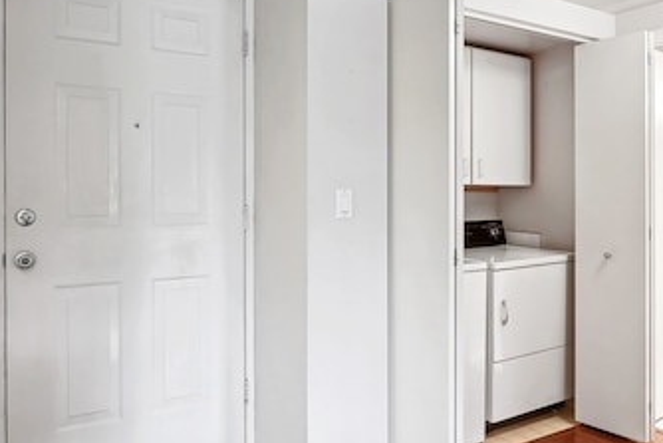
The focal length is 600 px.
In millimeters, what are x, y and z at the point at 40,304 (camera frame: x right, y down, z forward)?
(-1104, 314, 2319)

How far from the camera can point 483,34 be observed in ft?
10.9

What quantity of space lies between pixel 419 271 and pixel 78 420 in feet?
4.79

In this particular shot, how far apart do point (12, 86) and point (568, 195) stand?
3.03 meters

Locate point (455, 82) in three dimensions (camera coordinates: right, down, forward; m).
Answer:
(0.47, -0.53, 2.23)

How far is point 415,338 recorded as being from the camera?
2.41m

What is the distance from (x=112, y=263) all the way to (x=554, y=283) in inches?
93.5

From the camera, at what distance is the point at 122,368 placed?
2472 millimetres

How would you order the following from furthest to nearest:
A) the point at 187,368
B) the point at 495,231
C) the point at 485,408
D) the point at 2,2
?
the point at 495,231
the point at 485,408
the point at 187,368
the point at 2,2

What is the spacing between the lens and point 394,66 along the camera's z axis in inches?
97.4

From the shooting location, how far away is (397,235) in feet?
8.16

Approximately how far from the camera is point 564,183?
369 cm

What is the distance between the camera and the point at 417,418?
2.41m

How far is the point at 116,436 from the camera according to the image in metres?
2.46

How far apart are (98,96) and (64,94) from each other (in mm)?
121

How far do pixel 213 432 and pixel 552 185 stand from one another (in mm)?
2488

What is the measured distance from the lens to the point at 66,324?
2371mm

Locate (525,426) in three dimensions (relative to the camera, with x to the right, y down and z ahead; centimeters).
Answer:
(107, 113, 332)

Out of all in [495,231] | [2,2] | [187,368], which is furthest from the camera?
[495,231]

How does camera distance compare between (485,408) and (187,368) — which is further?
(485,408)

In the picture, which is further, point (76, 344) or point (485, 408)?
point (485, 408)

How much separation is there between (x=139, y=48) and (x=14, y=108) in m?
0.53

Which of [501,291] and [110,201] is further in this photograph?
[501,291]
